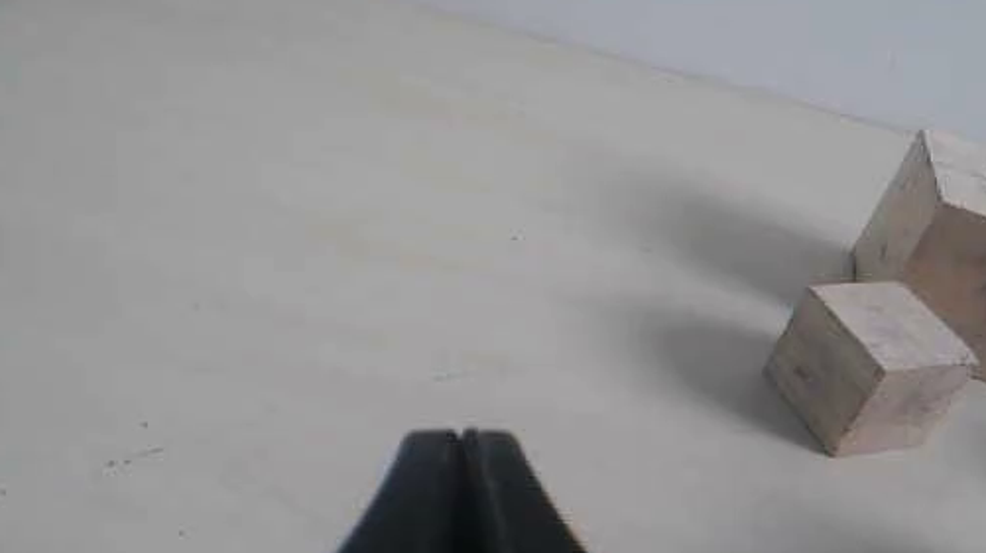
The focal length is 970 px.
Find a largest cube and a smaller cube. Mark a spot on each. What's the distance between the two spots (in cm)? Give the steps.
Largest cube: at (983, 254), depth ≈ 40.7 cm
Smaller cube: at (866, 365), depth ≈ 35.6 cm
Difference in the image plane ≈ 8.0 cm
Depth difference = 40.7 − 35.6 = 5.1 cm
Total distance = √(difference in the image plane² + depth difference²) = √(8.0² + 5.1²) = 9.5 cm
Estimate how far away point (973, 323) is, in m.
0.43
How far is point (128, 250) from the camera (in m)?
0.41
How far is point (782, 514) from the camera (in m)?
0.35
